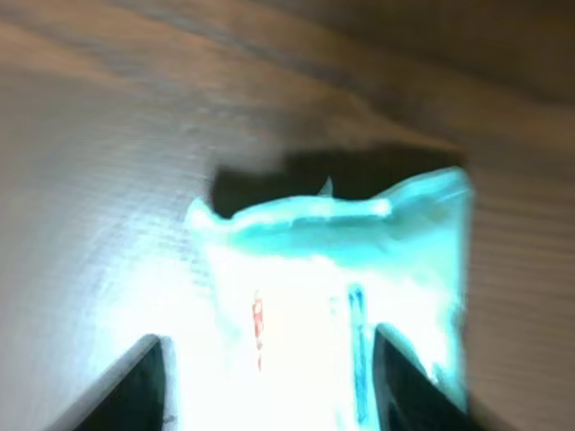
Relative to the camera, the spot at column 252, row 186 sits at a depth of 0.152 m.
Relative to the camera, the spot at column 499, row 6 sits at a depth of 0.137 m.
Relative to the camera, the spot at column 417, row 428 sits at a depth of 0.072 m.
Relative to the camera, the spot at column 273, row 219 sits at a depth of 0.143 m.
